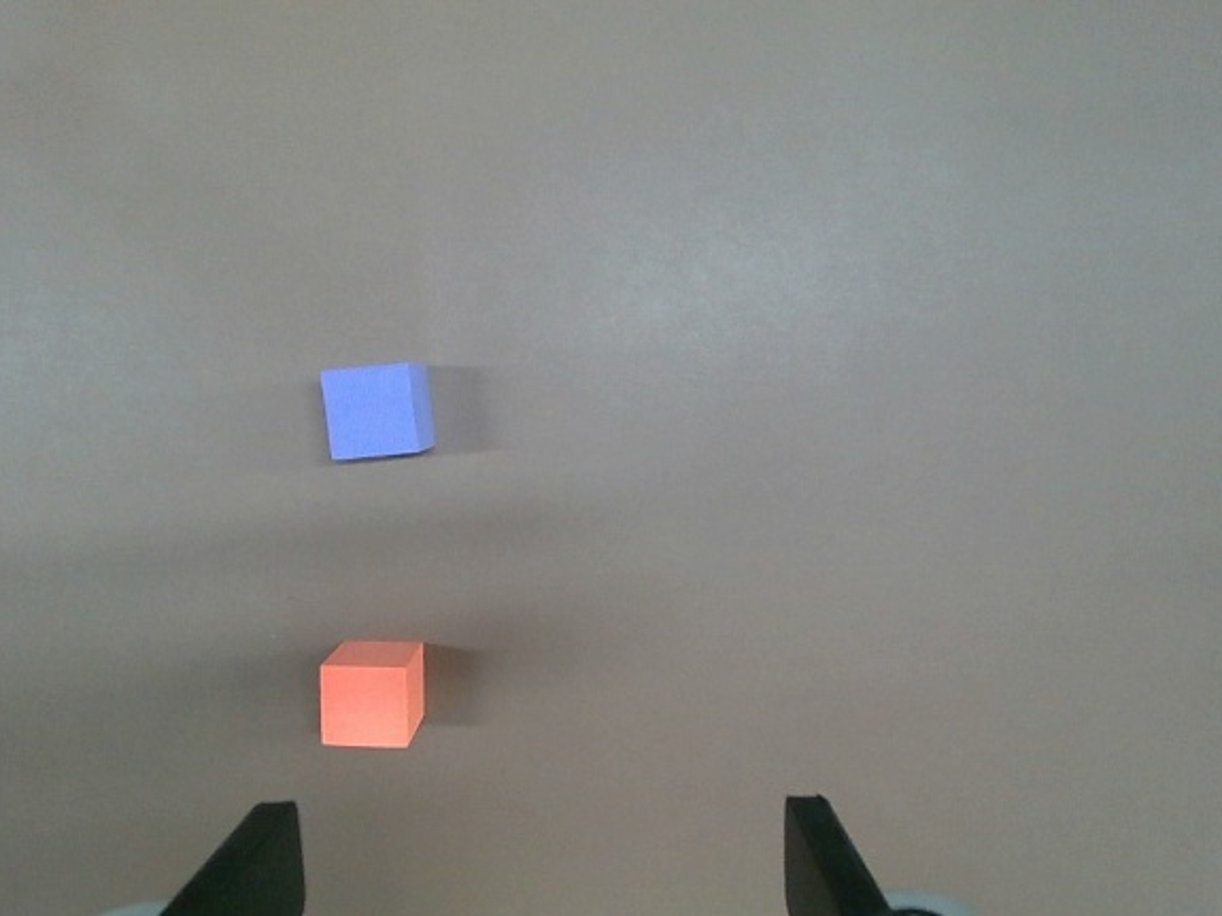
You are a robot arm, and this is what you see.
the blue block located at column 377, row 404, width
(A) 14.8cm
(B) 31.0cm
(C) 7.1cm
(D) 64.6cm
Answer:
(C) 7.1cm
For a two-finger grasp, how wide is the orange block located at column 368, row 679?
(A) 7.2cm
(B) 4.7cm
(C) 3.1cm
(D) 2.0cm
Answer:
(A) 7.2cm
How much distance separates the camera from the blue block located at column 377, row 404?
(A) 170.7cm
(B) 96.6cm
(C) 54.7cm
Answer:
(C) 54.7cm
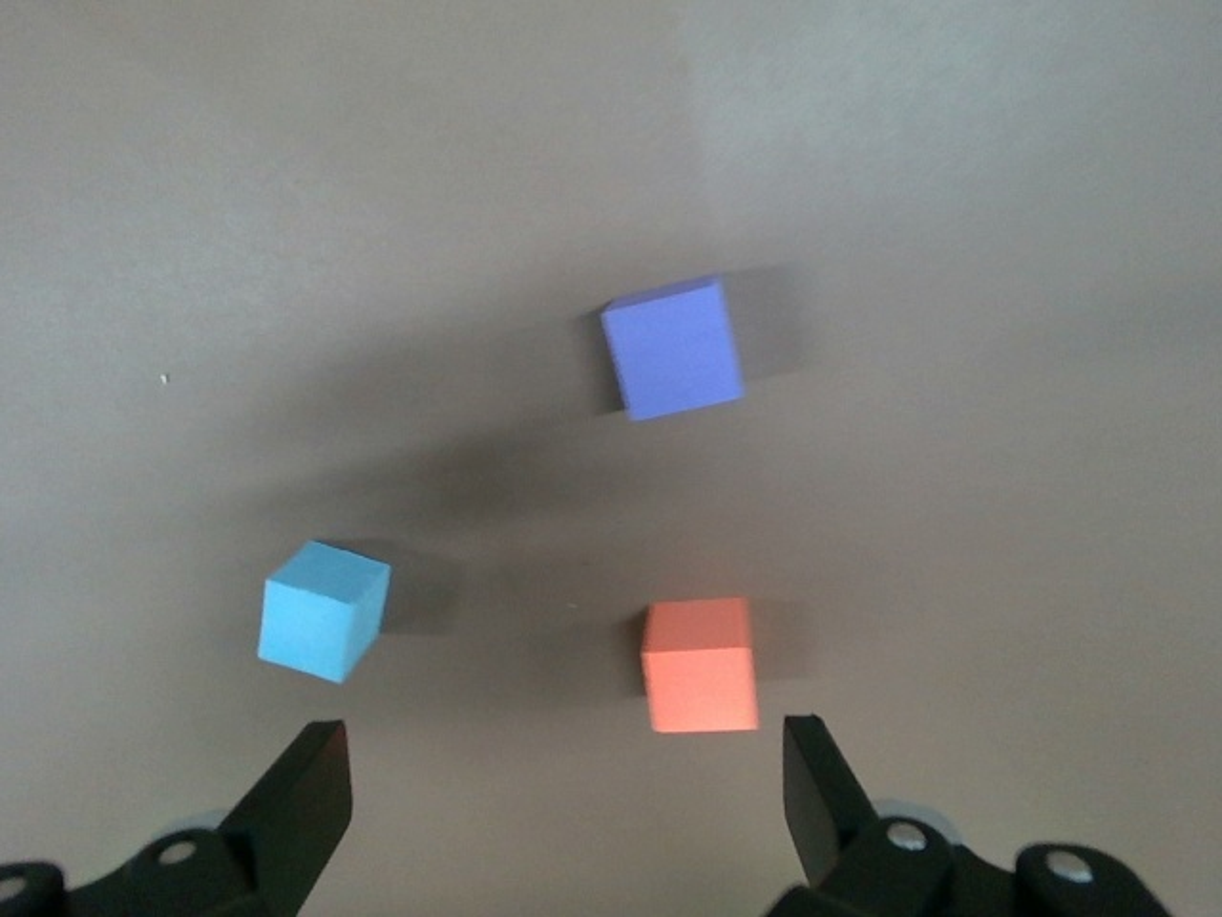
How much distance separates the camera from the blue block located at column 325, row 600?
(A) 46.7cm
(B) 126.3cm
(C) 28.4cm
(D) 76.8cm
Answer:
(A) 46.7cm
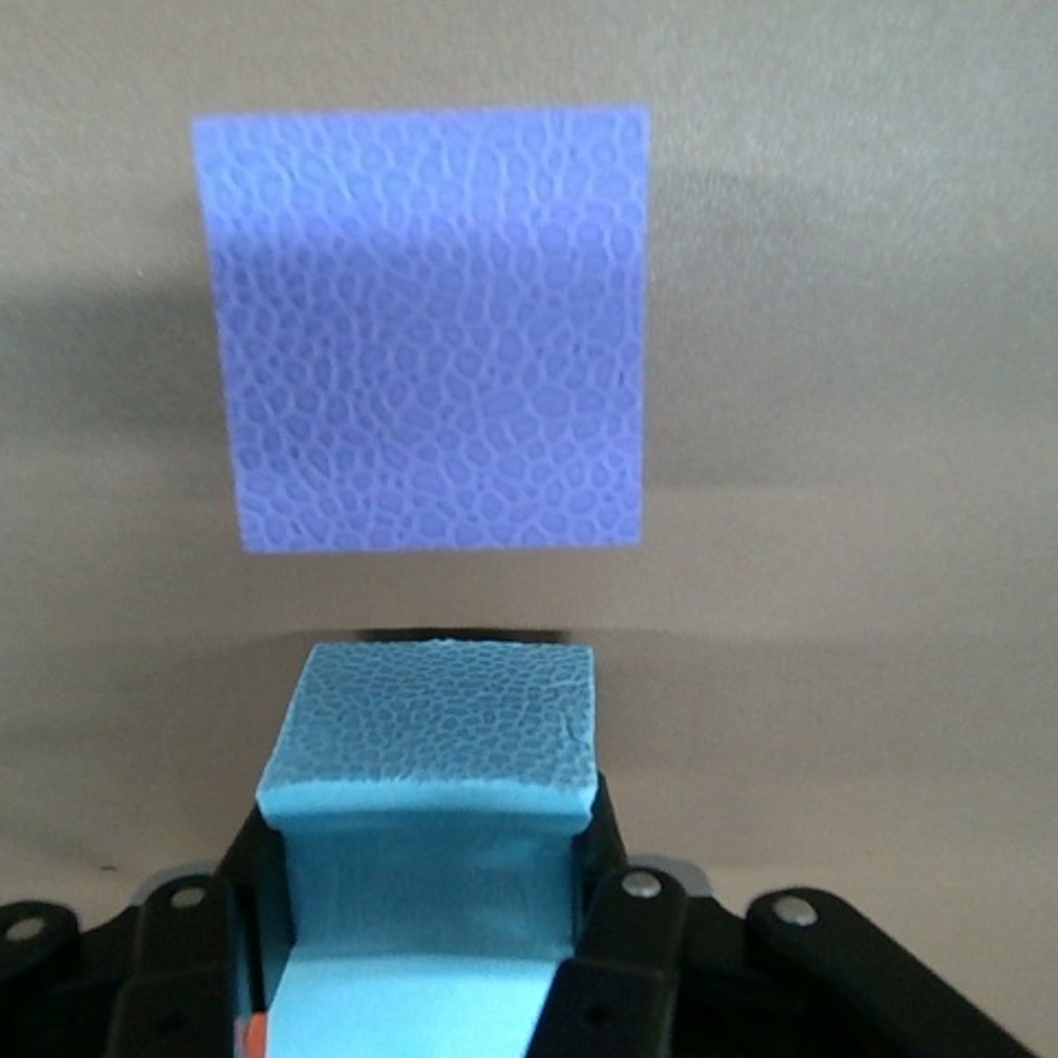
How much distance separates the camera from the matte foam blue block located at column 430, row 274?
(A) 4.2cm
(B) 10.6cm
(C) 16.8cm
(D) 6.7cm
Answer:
(C) 16.8cm
